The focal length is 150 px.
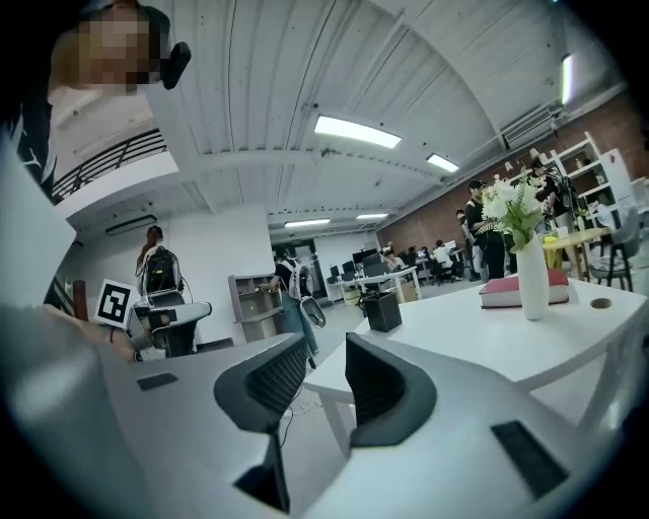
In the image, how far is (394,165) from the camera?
2786 millimetres

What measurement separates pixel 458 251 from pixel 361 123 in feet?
12.640

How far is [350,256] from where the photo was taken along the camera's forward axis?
16.353 feet

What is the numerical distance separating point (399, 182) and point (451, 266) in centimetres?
253.6

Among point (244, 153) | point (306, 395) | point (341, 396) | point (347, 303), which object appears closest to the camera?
point (341, 396)

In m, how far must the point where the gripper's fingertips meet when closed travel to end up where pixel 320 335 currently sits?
2.855

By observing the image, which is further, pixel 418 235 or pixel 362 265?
pixel 418 235

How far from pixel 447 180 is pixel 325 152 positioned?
13.318 ft

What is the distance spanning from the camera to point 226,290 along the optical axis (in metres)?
2.441

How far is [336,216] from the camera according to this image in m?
4.373

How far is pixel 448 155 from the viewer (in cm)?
251.5

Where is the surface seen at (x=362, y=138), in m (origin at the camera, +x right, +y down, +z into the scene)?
(0.457, -1.464, 1.565)

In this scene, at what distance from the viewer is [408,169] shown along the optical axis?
2.956 metres

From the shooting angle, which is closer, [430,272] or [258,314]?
[258,314]

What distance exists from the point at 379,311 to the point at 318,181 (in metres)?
3.009

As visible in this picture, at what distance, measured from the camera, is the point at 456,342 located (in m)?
0.260

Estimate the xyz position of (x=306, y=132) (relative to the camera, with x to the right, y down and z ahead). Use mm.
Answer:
(-246, -1696, 1716)

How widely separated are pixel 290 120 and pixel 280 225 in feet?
9.658

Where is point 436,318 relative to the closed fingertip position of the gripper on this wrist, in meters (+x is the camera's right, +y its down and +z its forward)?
(0.377, 0.148, 0.318)

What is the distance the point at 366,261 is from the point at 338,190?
1.758 metres

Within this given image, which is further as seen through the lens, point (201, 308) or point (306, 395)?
point (306, 395)

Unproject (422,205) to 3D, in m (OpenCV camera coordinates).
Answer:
(3.174, -1.730, 4.375)

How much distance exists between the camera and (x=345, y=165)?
235.5 centimetres

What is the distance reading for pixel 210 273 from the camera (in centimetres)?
239.0

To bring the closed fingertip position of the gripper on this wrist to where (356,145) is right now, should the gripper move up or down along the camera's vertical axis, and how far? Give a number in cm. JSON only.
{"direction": "up", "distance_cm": 188.2}

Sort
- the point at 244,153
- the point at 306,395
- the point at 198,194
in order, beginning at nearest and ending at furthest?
the point at 306,395
the point at 244,153
the point at 198,194

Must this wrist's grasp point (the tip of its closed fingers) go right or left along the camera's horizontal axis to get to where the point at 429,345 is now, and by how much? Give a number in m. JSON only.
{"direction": "right", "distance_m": 0.259}
